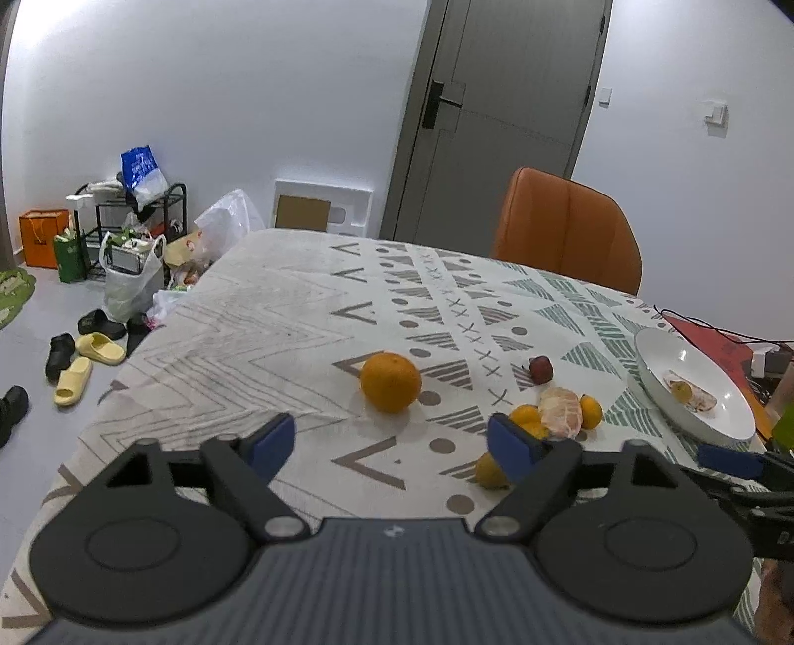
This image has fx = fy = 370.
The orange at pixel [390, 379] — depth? 0.24m
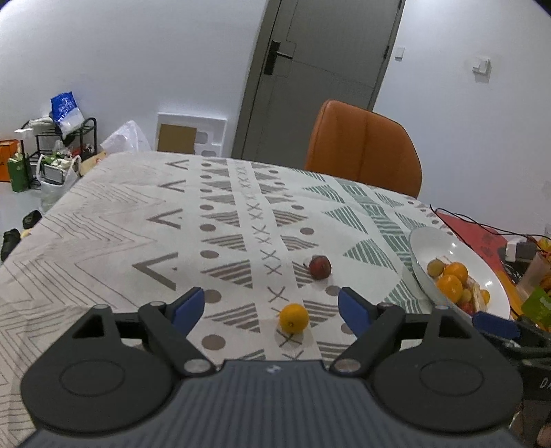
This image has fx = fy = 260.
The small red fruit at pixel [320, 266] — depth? 0.26m
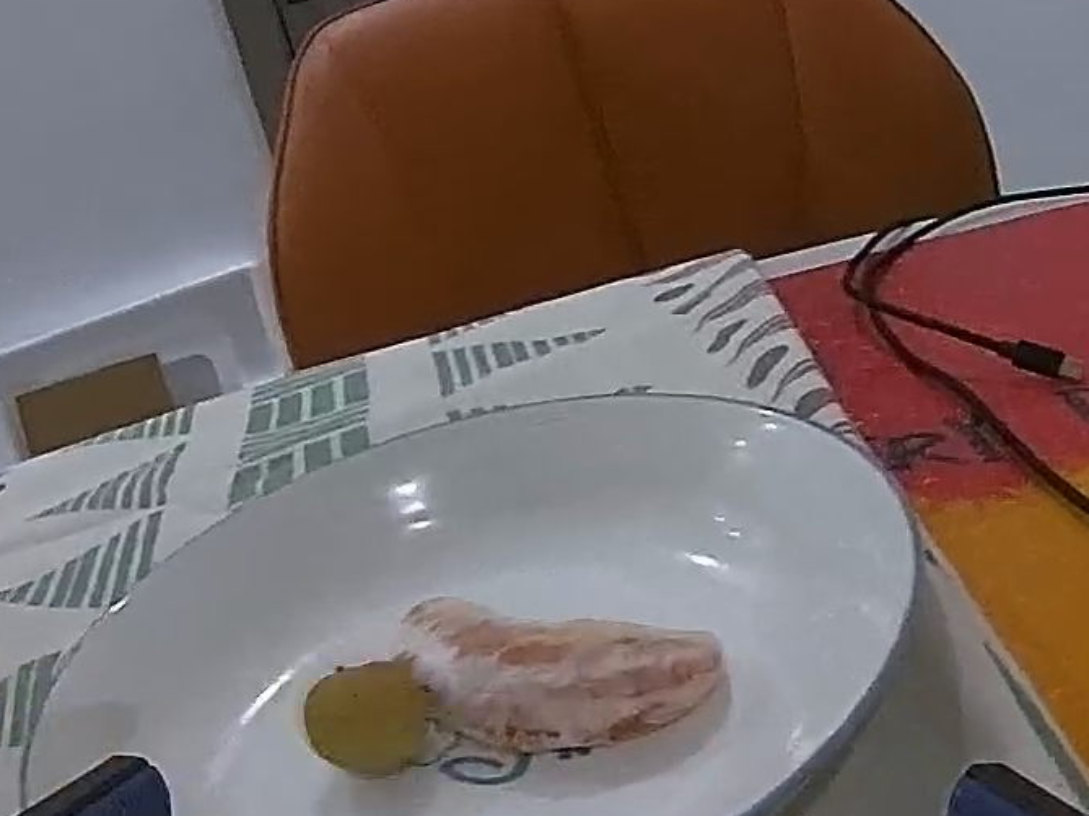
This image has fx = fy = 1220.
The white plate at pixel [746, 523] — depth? 0.30m
